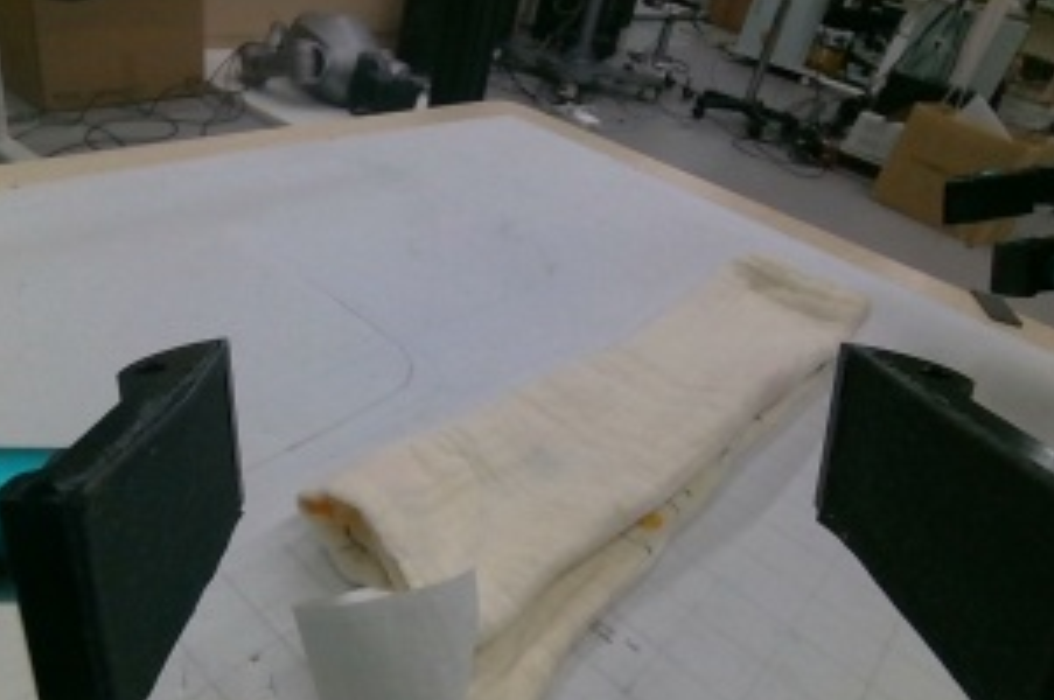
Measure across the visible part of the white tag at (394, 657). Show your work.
Actual span ≈ 3.8 cm
Edges: (314, 670), (473, 645)
Span in the image = √((473 − 314)² + (670 − 645)²) = 161 px
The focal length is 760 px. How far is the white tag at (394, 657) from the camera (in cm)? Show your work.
Depth = focal length × actual span ÷ span in the image = 760 × 3.8 ÷ 161 = 17.9 cm
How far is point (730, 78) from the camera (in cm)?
404.4
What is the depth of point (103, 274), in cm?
32.3
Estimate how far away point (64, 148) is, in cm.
195.5
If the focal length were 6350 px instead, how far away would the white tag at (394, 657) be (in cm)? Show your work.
Depth = focal length × actual span ÷ span in the image = 6350 × 3.8 ÷ 161 = 149.9 cm
